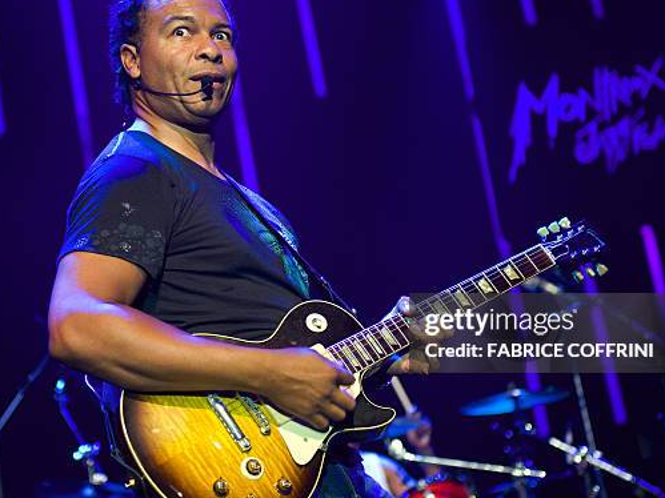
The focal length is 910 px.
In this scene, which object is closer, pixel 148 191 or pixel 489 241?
pixel 148 191

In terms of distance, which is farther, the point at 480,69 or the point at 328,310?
the point at 480,69

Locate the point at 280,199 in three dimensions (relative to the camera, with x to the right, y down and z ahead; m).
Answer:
(-0.43, -0.41, 7.49)

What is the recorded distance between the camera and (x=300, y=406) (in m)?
2.42

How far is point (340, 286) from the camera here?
7.67 metres

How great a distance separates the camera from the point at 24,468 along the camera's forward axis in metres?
6.68

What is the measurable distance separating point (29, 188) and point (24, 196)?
72 mm

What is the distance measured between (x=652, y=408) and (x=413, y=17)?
3929mm

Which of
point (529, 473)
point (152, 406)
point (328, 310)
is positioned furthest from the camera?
point (529, 473)

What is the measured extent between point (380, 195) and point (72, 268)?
557 cm

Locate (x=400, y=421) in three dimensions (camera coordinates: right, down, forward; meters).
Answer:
(0.51, 1.30, 6.88)

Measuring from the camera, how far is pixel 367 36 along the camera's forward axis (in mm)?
7895

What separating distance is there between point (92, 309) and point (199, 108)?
39.1 inches

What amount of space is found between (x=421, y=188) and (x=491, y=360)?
1568mm

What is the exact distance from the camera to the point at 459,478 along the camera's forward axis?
274 inches

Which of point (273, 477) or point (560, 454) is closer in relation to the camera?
point (273, 477)

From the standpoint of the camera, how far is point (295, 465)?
240 cm

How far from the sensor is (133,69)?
3.13m

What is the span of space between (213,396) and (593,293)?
556cm

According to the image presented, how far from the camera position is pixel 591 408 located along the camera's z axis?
793cm

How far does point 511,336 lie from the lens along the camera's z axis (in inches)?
292

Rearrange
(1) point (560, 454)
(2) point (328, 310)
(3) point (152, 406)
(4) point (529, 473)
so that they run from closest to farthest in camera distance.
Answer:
1. (3) point (152, 406)
2. (2) point (328, 310)
3. (4) point (529, 473)
4. (1) point (560, 454)

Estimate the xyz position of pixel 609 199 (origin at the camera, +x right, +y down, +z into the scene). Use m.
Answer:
(2.34, -0.42, 7.69)
